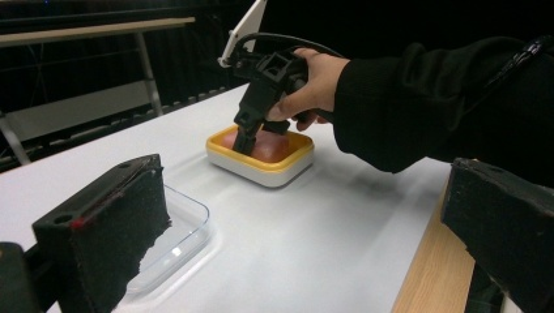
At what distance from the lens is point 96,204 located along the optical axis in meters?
0.064

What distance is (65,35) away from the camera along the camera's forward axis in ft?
3.963

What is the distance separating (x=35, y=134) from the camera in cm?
147.3

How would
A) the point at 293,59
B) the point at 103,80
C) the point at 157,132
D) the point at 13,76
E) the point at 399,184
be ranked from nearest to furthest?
the point at 293,59 → the point at 399,184 → the point at 157,132 → the point at 13,76 → the point at 103,80

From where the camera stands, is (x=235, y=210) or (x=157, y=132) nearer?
(x=235, y=210)

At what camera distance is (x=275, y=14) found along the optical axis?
1.043 metres

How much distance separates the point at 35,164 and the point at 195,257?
0.333 metres

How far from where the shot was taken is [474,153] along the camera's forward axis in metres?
0.236

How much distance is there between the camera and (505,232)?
2.58 inches

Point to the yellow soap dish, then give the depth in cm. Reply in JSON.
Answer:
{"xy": [261, 167], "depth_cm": 32.3}

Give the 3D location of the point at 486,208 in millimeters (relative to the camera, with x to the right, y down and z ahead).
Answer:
(53, 13, 70)

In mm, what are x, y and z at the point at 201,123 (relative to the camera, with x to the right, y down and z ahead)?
(-137, -61, 525)

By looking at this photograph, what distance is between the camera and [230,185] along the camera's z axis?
349 millimetres

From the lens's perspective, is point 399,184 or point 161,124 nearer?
point 399,184

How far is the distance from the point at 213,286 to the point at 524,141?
0.861 feet

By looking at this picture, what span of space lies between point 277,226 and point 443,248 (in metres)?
0.152

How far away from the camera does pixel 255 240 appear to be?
268 millimetres

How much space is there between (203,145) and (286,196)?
187mm
